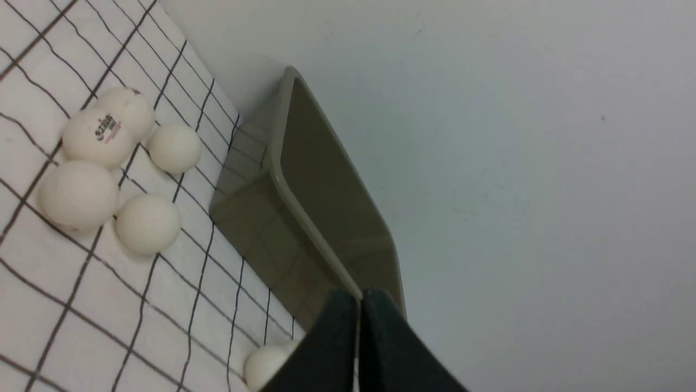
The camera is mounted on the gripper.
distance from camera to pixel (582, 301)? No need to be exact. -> I'd say 81 cm.
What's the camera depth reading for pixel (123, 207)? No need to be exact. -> Estimated at 33 cm.
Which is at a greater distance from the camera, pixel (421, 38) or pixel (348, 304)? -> Pixel (421, 38) is more distant.
